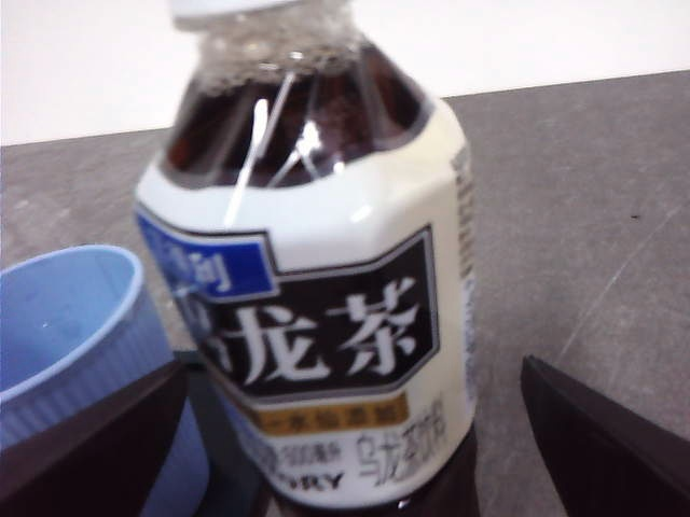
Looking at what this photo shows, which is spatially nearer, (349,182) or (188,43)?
(349,182)

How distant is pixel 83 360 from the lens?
5.20 inches

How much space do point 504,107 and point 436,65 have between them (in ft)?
0.287

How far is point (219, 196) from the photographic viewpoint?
71 mm

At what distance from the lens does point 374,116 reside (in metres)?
0.076

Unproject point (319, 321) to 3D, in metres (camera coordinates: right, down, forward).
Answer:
(-0.005, 0.010, 0.077)

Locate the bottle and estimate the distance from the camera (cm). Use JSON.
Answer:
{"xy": [323, 323], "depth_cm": 7.7}

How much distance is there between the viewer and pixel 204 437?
23.5 centimetres

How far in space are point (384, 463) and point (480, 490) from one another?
0.395 ft

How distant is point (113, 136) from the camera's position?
2.195 feet

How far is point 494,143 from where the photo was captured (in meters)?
0.453

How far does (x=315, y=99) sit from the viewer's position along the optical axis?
74 millimetres

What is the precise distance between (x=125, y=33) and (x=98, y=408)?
0.583 m

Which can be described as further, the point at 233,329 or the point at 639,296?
the point at 639,296

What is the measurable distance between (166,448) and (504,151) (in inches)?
15.57

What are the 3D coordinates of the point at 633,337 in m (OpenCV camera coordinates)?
(0.139, 0.040, 0.243)

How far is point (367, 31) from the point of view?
20.51 inches

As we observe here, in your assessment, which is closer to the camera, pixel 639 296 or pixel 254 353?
pixel 254 353
